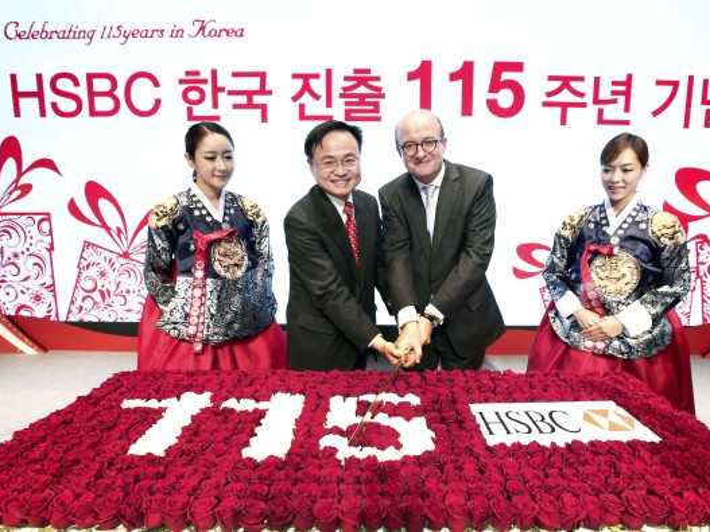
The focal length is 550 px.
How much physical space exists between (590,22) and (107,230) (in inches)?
119

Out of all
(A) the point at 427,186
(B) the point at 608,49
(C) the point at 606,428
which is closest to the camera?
(C) the point at 606,428

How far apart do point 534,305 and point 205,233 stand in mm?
2090

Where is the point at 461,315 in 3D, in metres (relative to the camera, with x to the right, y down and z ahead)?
(0.40, 0.19, 2.03)

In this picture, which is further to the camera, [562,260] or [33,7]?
[33,7]

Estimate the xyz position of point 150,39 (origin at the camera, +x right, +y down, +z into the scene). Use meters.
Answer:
(-1.14, -1.26, 3.13)

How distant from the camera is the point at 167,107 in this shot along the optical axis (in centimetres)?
320

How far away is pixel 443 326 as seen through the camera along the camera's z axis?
2.04m

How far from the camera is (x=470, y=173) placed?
200 cm

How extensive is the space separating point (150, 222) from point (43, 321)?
204cm

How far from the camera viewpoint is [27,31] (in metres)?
3.18

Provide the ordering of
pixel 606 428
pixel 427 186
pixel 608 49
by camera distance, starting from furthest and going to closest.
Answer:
1. pixel 608 49
2. pixel 427 186
3. pixel 606 428

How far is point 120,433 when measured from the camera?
4.25 feet

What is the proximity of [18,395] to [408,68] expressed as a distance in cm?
279

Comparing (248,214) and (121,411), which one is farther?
(248,214)

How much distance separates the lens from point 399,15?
3022mm

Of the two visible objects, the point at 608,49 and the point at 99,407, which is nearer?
the point at 99,407

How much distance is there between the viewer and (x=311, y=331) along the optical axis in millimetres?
2003

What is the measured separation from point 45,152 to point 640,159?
3173 mm

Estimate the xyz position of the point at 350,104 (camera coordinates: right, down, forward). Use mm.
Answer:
(-20, -922, 3138)

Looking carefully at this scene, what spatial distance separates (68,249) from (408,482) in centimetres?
307

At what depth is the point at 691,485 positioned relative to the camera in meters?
1.03

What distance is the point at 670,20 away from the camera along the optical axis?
114 inches
